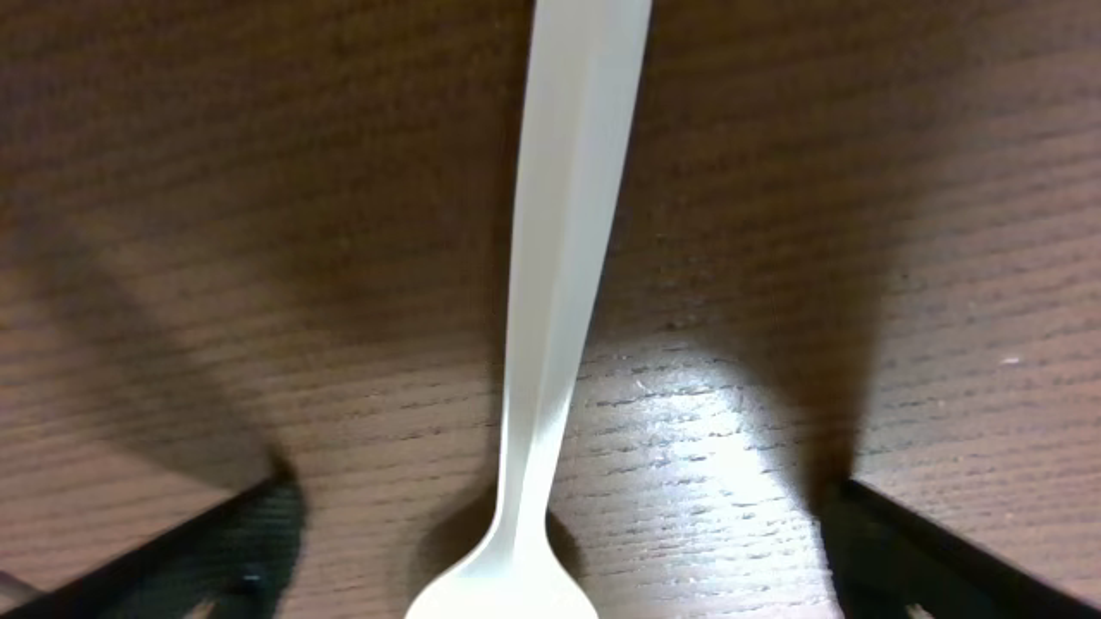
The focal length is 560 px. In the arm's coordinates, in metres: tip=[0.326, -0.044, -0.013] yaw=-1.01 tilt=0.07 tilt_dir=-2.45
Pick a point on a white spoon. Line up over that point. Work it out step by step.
White spoon: pixel (510, 582)
Where the gripper would land: (549, 508)
Gap right in the picture ≈ -0.007 m
Gap up in the picture ≈ -0.012 m
Picture right, in the arm's axes = (cos(yaw), sin(yaw)) = (cos(-1.01), sin(-1.01)) = (0.532, -0.847)
Picture up, in the arm's axes = (-sin(yaw), cos(yaw)) = (0.847, 0.532)
Move = gap right × picture right + gap up × picture up = -0.007 × (0.532, -0.847) + (-0.012) × (0.847, 0.532) = (-0.014, 0.000) m
New position = tip + move = (0.326, -0.044) + (-0.014, 0.000) = (0.312, -0.044) m
Distance to move = √((-0.014)² + 0.000²) = 0.014 m
Lined up before the move (within 0.02 m)? 0.014 < 0.02, so yes
